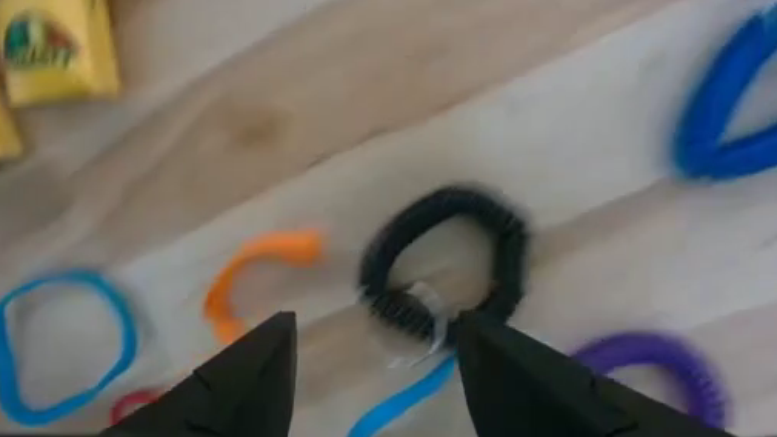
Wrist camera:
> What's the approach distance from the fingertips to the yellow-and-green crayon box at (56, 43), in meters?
I'd say 0.047 m.
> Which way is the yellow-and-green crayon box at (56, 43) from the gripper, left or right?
left
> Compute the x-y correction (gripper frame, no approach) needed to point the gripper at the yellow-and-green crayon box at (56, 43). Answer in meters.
Go 0.086 m to the left and 0.060 m up.
